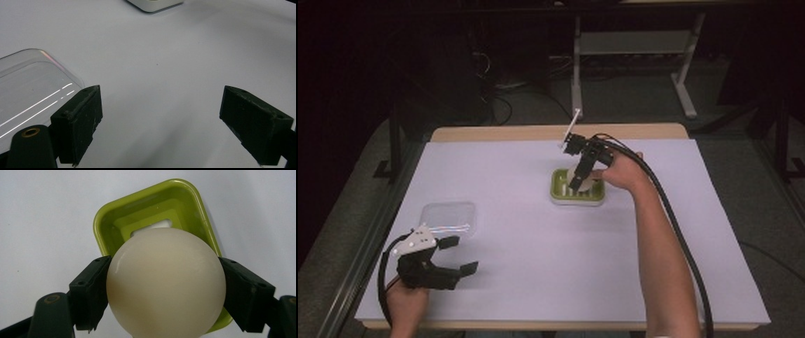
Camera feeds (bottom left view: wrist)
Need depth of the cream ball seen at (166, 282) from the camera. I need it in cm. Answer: That's 8 centimetres.
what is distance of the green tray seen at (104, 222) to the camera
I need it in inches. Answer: It's about 5 inches away.
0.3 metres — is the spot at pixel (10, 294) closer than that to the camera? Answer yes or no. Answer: yes
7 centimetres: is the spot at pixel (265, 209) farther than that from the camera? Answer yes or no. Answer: yes
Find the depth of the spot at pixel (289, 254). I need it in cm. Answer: About 15 centimetres from the camera.
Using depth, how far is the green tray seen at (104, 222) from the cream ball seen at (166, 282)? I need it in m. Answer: I'd say 0.09 metres.
